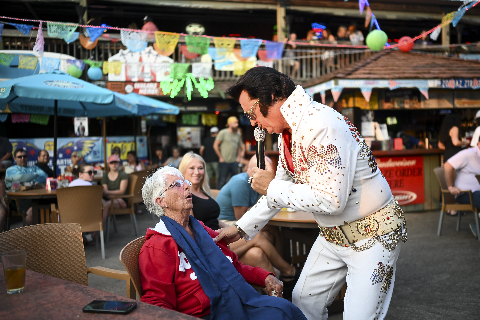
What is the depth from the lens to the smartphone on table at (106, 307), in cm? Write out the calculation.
Opposite edges: (85, 305), (134, 308)
Physical size parallel to the image plane ≈ 16.5 cm
Size in the image = sqrt((134 - 85)^2 + (308 - 305)^2) = 49 px
Focal length ≈ 360 px
Distance = focal length * physical size / size in the image = 360 * 16.5 / 49 = 121.2 cm
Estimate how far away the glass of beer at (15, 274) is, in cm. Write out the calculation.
Opposite edges: (14, 249), (14, 293)
Physical size parallel to the image plane ≈ 17.2 cm
Size in the image = 293 - 249 = 44 px
Distance = focal length * physical size / size in the image = 360 * 17.2 / 44 = 140.7 cm
